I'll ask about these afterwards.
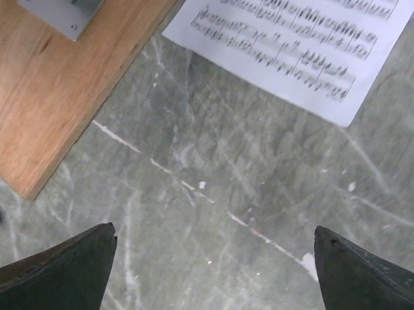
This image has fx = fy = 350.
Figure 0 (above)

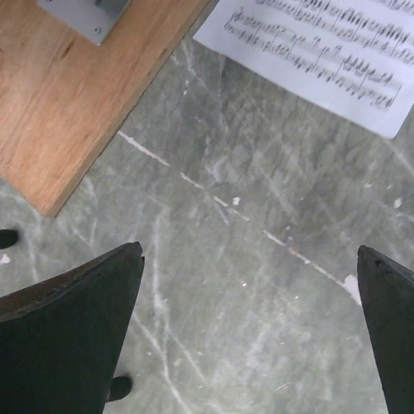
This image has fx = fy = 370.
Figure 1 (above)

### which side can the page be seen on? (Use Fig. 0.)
Right.

